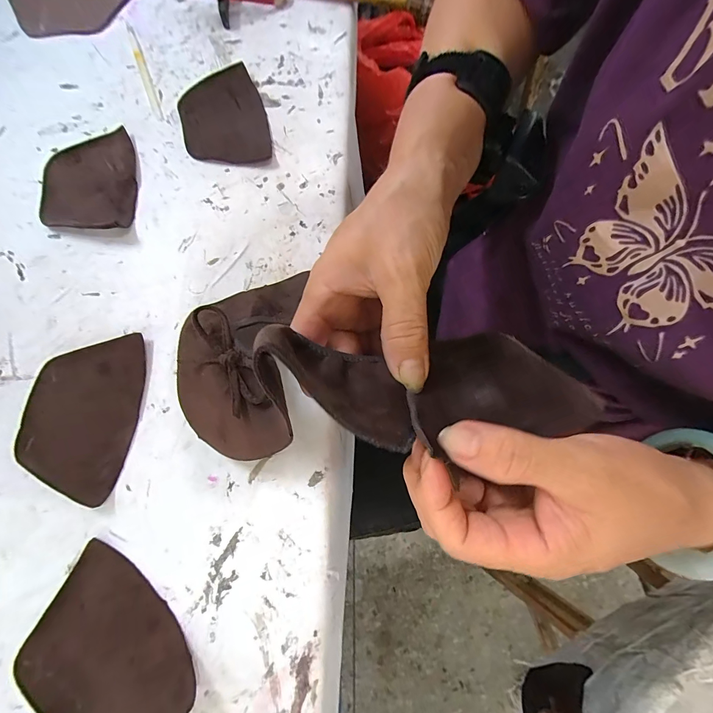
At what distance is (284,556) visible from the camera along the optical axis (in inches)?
8.61

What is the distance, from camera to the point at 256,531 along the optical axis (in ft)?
0.727

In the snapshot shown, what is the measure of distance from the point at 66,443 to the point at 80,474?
0.074ft

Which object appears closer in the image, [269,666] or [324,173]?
[269,666]

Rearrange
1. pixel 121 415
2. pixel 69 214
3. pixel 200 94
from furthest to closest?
pixel 200 94 → pixel 69 214 → pixel 121 415

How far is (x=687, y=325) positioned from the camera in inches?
7.07

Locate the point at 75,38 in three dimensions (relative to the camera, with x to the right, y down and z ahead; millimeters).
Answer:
(-272, -308, 340)

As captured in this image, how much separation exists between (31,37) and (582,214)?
0.519m

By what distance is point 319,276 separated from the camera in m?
0.179

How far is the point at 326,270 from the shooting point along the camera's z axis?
0.582ft

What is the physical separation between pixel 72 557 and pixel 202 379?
0.441ft

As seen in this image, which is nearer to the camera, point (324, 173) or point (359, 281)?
point (359, 281)

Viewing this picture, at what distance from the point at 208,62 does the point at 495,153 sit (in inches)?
11.52

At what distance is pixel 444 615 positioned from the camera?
811 millimetres

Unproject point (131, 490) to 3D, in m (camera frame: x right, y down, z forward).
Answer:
(-0.146, 0.087, 0.227)

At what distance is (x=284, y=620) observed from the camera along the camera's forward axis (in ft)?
0.684

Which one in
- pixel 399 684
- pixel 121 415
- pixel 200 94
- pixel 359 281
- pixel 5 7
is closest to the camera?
pixel 359 281

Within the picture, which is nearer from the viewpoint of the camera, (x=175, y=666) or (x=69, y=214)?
(x=175, y=666)

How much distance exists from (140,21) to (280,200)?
25.2 cm

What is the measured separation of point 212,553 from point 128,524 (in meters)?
0.057

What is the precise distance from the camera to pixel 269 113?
0.315 m

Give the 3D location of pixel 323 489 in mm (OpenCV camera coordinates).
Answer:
(-22, 87, 231)

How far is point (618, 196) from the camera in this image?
0.178 metres
